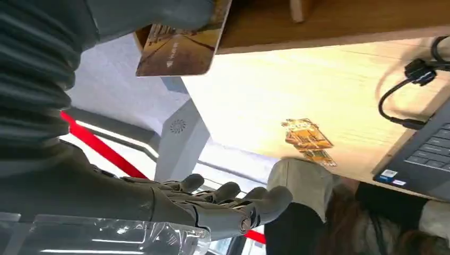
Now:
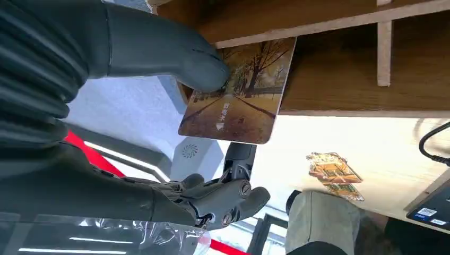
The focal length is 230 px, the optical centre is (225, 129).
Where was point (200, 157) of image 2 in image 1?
[188, 133]
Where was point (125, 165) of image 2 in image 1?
[117, 143]
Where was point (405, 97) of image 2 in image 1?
[312, 30]
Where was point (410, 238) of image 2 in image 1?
[376, 200]
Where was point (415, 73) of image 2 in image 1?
[327, 10]
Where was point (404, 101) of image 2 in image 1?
[311, 32]
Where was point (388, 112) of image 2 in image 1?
[297, 43]
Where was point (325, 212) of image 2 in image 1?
[299, 176]
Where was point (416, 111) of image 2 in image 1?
[316, 39]
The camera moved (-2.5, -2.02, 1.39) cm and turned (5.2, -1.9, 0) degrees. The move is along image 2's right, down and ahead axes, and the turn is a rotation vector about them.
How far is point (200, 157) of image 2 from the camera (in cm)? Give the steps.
Match in image 1: (188, 133)
Lens distortion: small
Corrected for the turn = (188, 133) rotated by (-5.2, 1.9, 0) degrees = (196, 154)
Parallax in x = 196 − 200 = -4 px, too small to triangulate
Estimated depth ≈ 122.3 cm
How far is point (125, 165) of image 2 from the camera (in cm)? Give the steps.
Match in image 1: (117, 143)
Lens distortion: small
Corrected for the turn = (117, 143) rotated by (-5.2, 1.9, 0) degrees = (125, 164)
Parallax in y = 164 − 165 = -1 px, too small to triangulate
Estimated depth ≈ 294.3 cm
